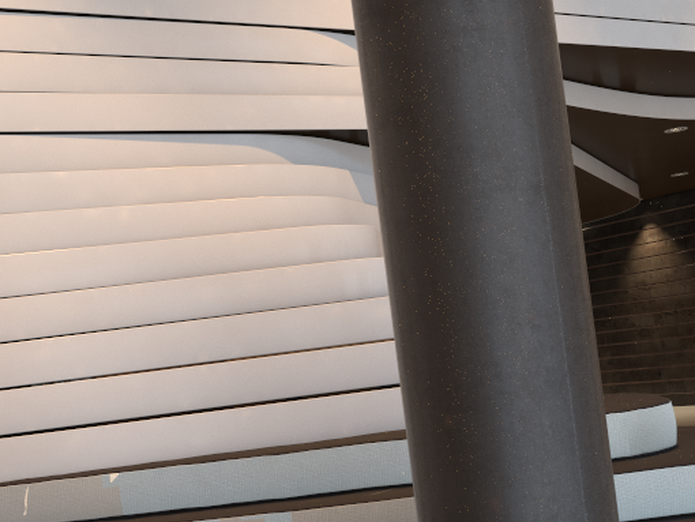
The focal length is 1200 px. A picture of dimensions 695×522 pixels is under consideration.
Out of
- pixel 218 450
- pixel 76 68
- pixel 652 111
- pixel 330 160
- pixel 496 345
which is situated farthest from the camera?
pixel 652 111

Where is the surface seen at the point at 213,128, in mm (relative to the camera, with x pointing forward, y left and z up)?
(5746, 624, 614)

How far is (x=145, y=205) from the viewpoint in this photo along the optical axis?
5.28 m

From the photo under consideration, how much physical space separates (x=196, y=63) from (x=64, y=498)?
2.30 meters

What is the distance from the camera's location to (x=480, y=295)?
207 centimetres

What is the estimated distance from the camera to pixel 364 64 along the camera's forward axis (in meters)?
2.24

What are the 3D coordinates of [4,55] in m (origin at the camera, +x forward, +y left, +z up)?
(5.34, 1.46, 0.87)

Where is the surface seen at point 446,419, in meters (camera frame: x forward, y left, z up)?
(2.10, -0.17, -0.28)

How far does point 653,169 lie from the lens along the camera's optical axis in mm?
12331

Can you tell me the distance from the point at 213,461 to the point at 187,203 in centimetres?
142

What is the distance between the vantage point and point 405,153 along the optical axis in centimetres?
214

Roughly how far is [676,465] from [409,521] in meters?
0.90

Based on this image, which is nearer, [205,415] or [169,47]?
[205,415]

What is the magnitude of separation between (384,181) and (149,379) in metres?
2.72

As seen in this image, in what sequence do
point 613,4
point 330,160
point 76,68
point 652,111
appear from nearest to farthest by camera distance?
point 76,68 → point 330,160 → point 613,4 → point 652,111

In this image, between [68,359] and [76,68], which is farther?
[76,68]

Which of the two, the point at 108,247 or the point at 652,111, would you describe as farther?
the point at 652,111

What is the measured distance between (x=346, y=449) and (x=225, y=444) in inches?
22.1

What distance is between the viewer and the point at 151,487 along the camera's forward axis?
172 inches

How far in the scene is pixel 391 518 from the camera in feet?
13.0

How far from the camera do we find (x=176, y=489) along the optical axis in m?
4.34

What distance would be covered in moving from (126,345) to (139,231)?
0.67 metres

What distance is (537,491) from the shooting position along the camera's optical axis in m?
2.04
